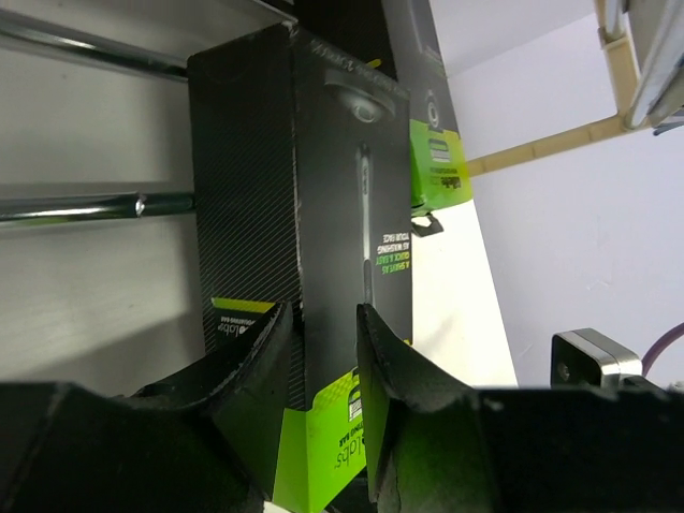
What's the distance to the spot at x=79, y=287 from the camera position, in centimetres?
Around 15.5 centimetres
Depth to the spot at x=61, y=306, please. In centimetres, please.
Around 14.8 centimetres
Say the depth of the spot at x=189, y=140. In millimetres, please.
Around 208 millimetres
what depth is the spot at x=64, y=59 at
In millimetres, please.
Around 165 millimetres
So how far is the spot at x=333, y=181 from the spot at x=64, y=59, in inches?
Around 4.6 inches
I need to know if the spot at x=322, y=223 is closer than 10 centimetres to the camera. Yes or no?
No
